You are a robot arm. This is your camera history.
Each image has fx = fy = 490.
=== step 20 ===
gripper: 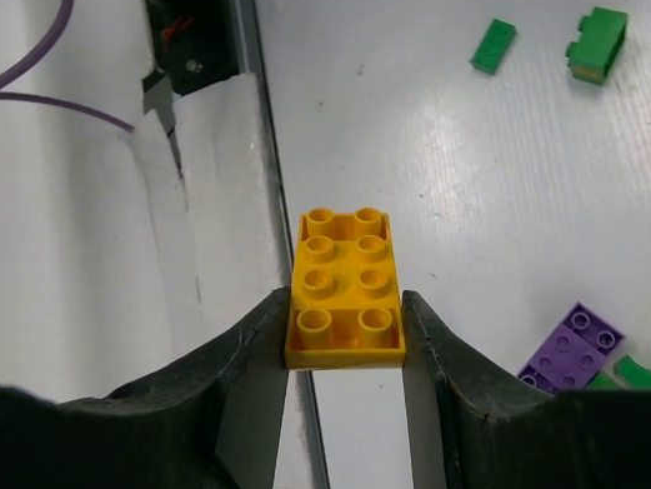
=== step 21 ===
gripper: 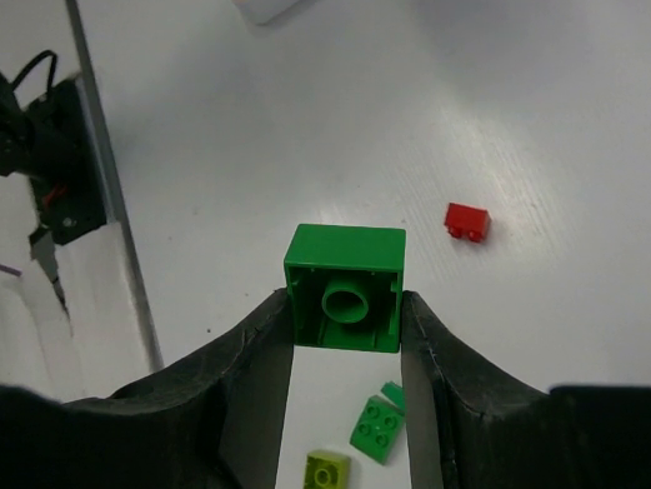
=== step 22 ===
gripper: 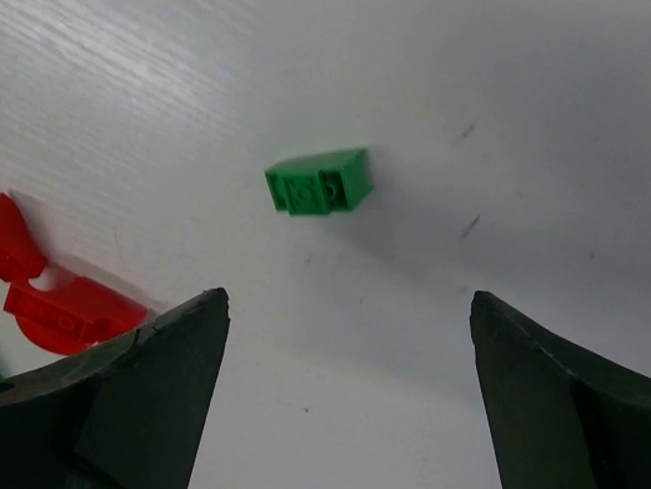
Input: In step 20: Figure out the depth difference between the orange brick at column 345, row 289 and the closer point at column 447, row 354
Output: 2.0 inches
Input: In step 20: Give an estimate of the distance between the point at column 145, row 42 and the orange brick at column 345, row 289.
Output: 18.1 inches
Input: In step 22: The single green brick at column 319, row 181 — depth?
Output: 6.4 inches
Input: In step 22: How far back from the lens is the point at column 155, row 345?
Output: 4.0 inches
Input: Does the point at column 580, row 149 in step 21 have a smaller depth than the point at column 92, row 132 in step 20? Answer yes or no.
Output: yes
